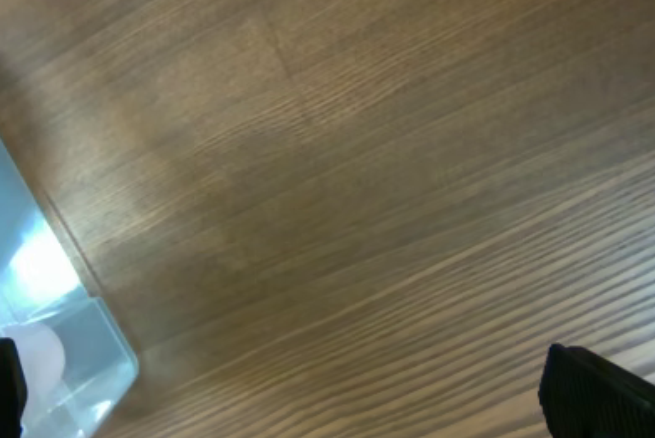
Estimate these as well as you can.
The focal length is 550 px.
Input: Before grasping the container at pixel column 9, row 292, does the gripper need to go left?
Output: yes
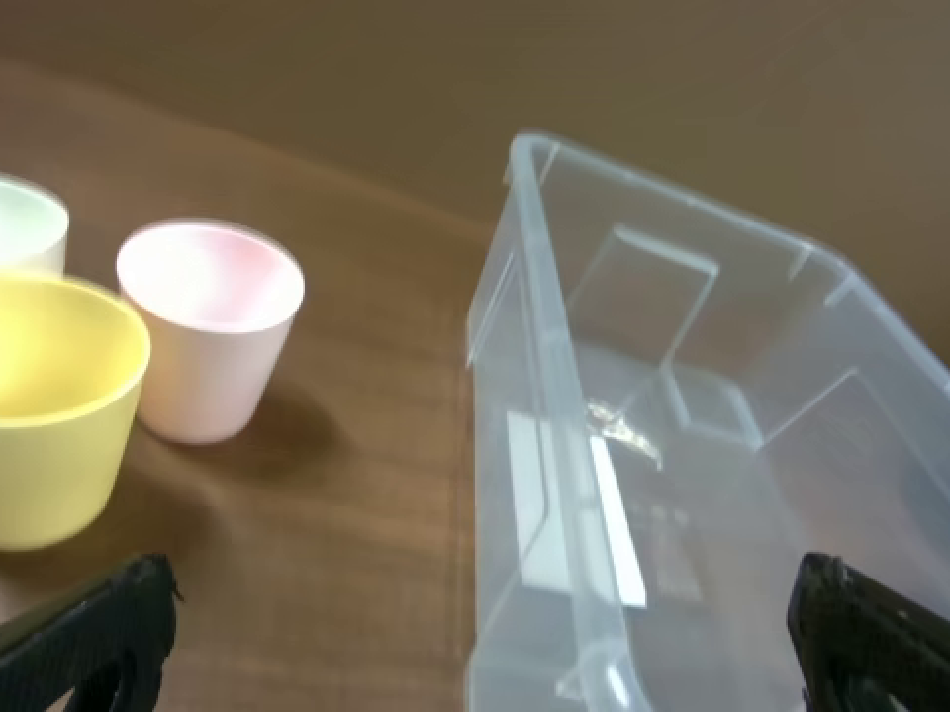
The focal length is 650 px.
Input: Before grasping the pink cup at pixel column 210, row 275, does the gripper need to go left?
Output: yes
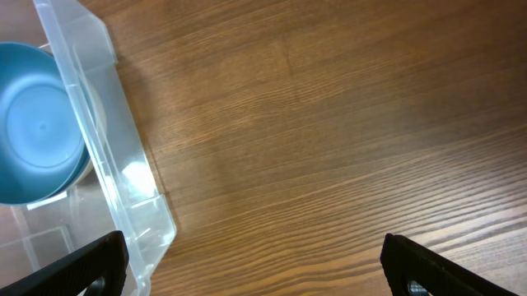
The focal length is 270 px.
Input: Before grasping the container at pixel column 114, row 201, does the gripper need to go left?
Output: yes
